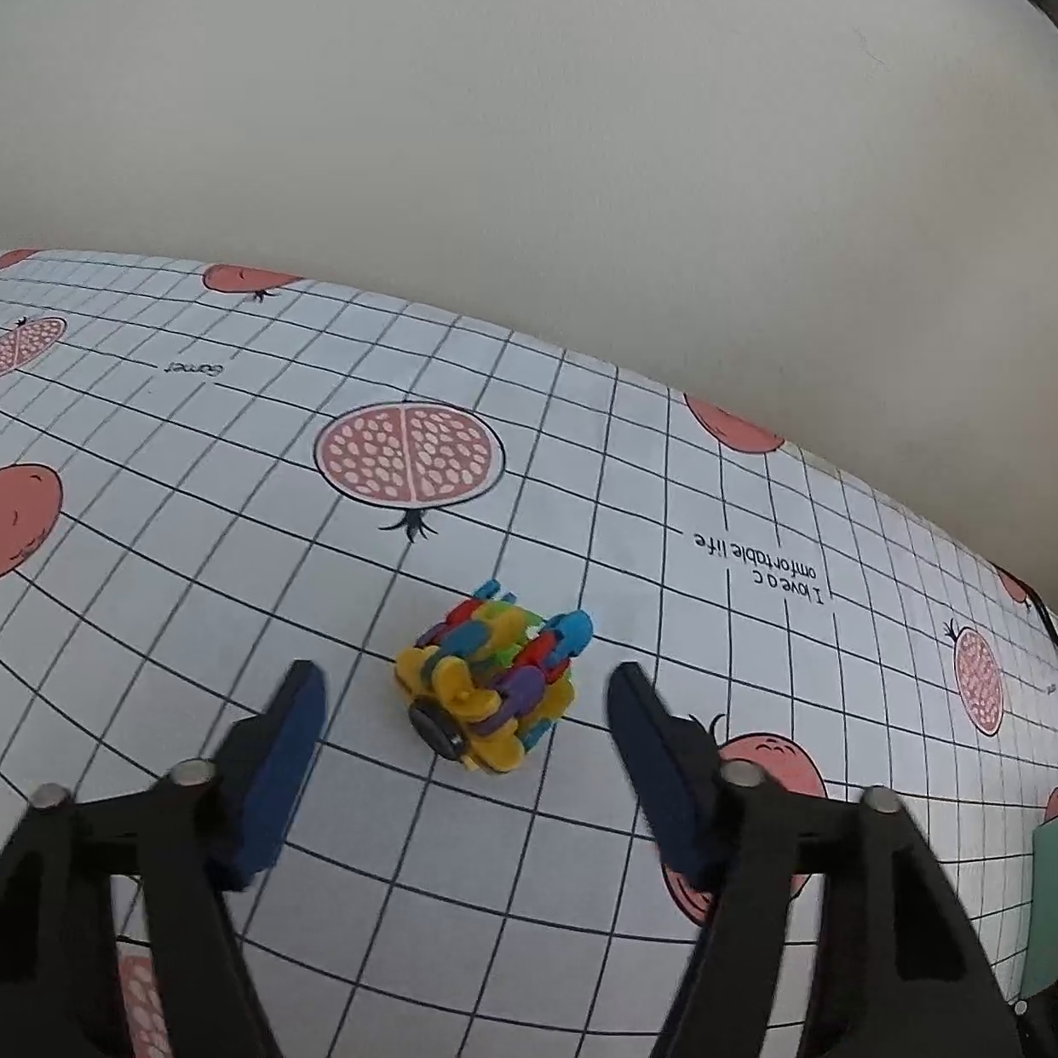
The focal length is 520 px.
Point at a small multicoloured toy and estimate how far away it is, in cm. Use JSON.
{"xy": [485, 682], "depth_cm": 10.8}
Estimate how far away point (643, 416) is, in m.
0.237
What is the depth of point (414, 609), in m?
0.156
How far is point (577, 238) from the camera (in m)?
0.285
